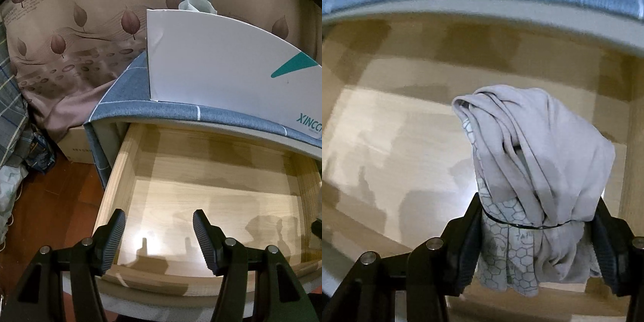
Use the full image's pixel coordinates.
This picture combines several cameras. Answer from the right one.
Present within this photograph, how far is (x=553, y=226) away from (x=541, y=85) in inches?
7.30

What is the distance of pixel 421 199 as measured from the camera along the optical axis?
0.736 feet

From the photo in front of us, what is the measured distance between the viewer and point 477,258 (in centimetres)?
9.3

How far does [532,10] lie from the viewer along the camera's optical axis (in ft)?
0.388

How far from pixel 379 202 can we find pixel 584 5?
0.248 m

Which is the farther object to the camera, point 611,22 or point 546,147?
point 611,22

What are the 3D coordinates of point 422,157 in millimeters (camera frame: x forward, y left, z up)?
(237, 63, 3)

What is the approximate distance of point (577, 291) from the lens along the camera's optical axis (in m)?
0.177

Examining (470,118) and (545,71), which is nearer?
(470,118)

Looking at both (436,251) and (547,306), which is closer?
(436,251)

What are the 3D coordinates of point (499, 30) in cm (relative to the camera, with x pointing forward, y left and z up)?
(26.9, -1.4, 16.5)

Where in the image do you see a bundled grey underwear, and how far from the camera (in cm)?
(538, 153), 8.3 cm

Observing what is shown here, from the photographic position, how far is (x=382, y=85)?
273 millimetres

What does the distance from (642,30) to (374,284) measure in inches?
6.94

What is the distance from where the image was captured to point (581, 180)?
86mm

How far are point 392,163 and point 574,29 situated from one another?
0.211 meters

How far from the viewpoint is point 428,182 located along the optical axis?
0.749 feet

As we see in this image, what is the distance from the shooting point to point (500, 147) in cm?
8.6
